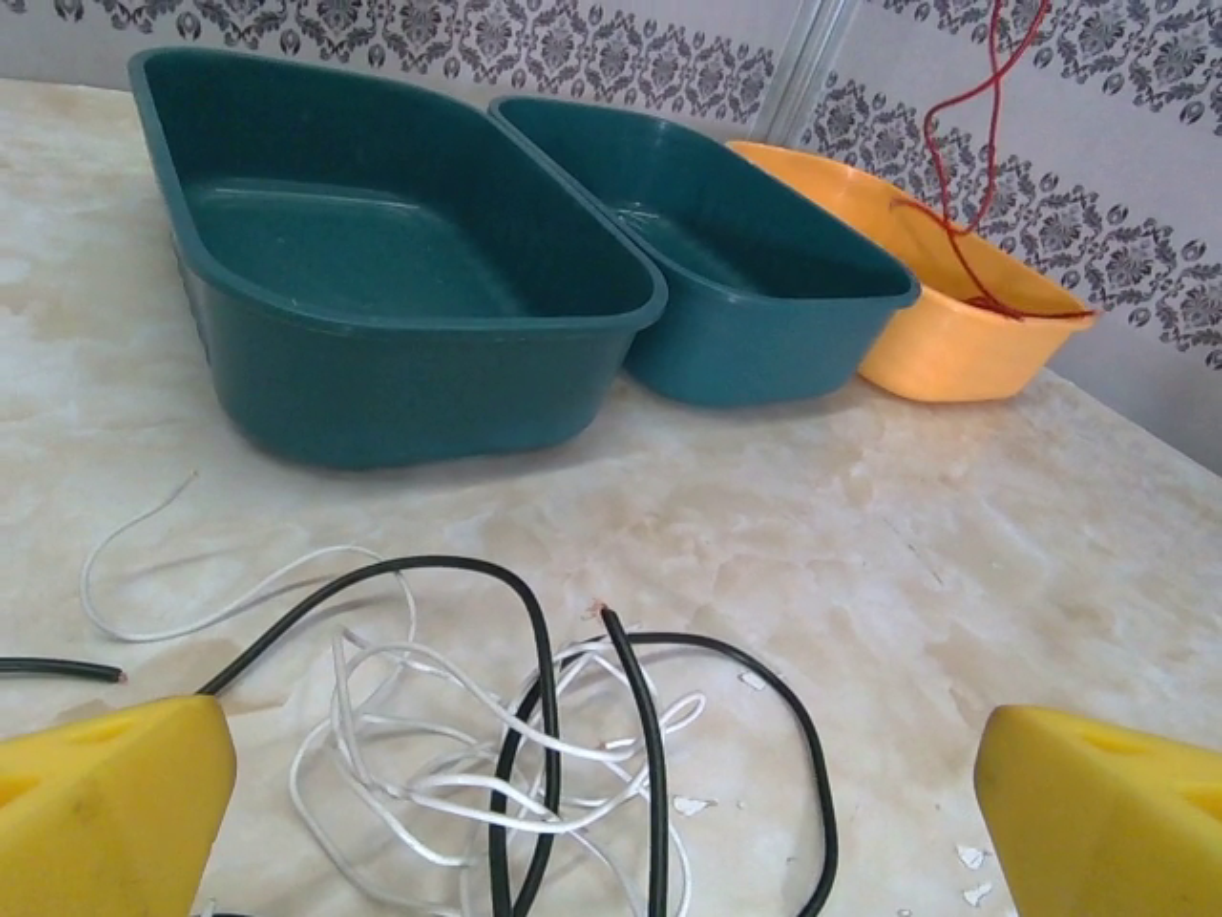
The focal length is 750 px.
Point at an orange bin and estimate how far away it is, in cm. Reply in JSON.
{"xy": [944, 348], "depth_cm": 39.5}
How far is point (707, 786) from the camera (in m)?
0.197
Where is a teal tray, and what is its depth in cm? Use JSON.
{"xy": [409, 297], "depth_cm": 34.4}
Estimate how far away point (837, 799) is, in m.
0.206
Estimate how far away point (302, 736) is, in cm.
17.6
